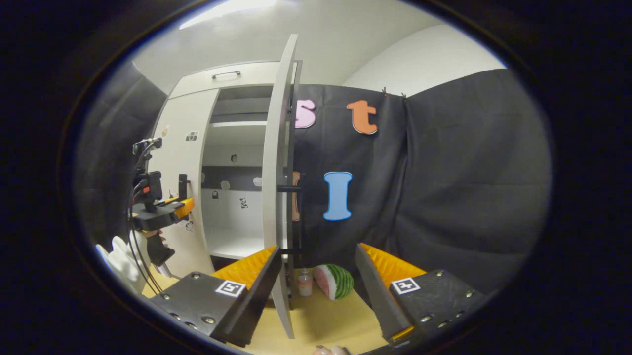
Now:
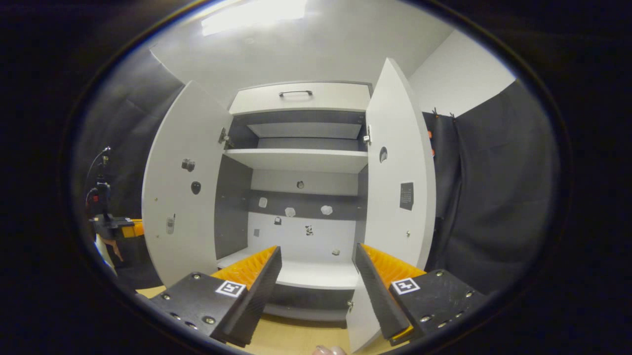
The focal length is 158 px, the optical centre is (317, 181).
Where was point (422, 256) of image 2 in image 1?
[264, 212]
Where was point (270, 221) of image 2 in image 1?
[209, 195]
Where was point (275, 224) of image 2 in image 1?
[213, 197]
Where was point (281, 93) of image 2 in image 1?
[214, 76]
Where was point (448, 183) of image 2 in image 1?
[390, 159]
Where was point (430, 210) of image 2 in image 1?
[267, 166]
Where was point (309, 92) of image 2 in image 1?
[237, 73]
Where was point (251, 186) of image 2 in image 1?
hidden
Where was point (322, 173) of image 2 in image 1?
[253, 147]
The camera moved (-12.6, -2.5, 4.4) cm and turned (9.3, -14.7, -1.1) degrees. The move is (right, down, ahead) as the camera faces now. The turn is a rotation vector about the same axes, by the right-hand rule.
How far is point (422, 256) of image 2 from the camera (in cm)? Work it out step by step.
Match in image 1: (264, 212)
Lens distortion: too large to triangulate
Depth ≈ 12.2 cm
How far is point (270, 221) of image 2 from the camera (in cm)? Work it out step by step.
Match in image 1: (209, 195)
Lens distortion: too large to triangulate
Depth ≈ 65.2 cm
